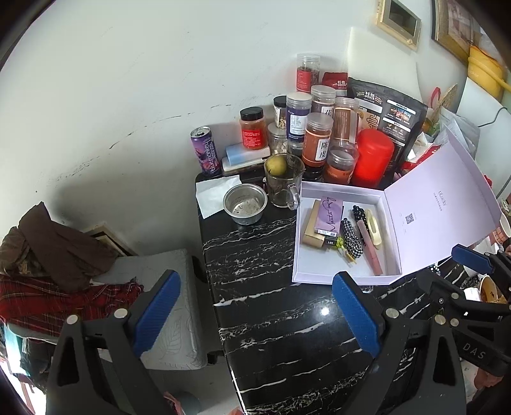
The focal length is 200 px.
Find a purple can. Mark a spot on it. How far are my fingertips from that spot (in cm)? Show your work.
Where the fingertips would meet: at (254, 267), depth ~ 13.1 cm
Purple can: at (201, 136), depth ~ 44.8 cm
Forward = object depth - fingertip depth = 44.8 - 13.1 = 31.7 cm
Right of the fingertips ~ -13.3 cm
Down from the fingertips ~ -23.4 cm
Distance = sqrt(forward**2 + right**2 + down**2) = sqrt(31.7**2 + (-13.3)**2 + (-23.4)**2) = 41.6 cm
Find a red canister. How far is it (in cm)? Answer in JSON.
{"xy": [375, 146], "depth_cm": 37.8}
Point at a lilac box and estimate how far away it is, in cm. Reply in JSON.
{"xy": [412, 214], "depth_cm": 31.0}
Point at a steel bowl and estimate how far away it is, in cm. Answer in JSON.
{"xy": [245, 202], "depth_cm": 48.4}
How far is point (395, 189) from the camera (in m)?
0.372
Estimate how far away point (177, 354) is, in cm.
50.8
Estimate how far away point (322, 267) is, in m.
0.378
